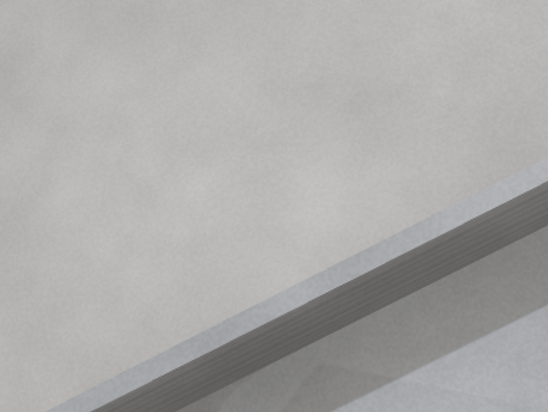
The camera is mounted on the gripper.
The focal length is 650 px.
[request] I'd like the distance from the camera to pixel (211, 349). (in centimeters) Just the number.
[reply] 11.3
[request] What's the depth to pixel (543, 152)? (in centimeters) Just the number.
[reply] 13.5
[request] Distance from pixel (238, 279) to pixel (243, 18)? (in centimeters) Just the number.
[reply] 7.0
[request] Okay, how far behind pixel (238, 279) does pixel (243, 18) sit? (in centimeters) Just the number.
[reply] 2.5
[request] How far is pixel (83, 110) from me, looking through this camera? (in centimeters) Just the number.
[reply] 18.1
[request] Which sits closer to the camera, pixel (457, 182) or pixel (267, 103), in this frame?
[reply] pixel (457, 182)
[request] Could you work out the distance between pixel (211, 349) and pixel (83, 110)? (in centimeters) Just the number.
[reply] 9.2
